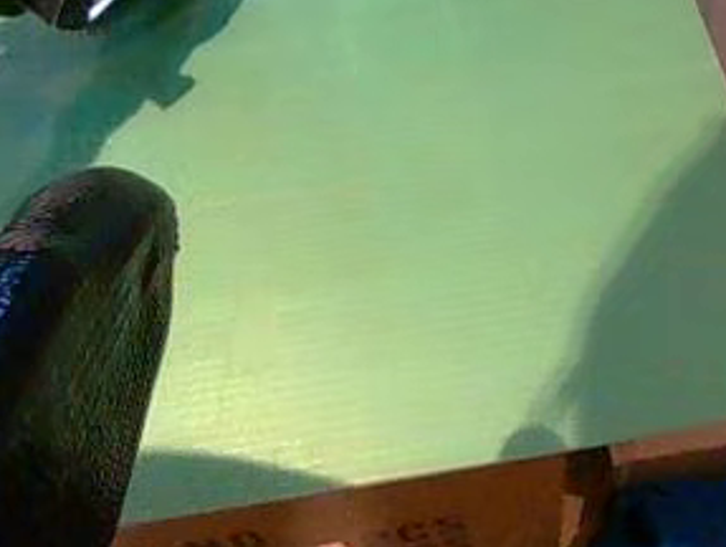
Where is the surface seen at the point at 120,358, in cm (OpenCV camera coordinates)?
(-2.0, 0.7, 8.6)

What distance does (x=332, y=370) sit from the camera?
277mm

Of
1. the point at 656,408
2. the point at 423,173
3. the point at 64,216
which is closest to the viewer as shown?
the point at 64,216

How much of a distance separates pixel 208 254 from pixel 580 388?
112mm

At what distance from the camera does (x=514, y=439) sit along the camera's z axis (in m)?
0.26

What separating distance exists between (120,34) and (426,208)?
0.13m

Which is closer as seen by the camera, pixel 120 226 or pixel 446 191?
pixel 120 226

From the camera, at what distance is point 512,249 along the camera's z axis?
28.6cm

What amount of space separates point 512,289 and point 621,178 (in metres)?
0.05

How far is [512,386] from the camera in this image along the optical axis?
26.8cm

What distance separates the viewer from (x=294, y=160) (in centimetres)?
31.1

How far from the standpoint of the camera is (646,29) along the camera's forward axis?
0.31m

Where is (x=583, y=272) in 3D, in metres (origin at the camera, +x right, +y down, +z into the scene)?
(0.061, -0.001, 0.280)

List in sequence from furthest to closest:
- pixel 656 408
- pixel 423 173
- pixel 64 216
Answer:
pixel 423 173 → pixel 656 408 → pixel 64 216

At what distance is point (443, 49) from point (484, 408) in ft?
0.40

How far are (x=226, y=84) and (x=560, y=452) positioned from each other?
0.515 ft

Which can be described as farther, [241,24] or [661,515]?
[661,515]

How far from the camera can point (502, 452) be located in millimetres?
261

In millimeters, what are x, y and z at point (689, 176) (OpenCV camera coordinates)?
(95, -28, 287)

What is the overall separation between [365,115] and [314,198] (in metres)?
0.03

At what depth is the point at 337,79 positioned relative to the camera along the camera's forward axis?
0.32m

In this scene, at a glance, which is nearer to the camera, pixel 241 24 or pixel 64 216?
pixel 64 216

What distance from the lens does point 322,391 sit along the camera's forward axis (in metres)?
0.28
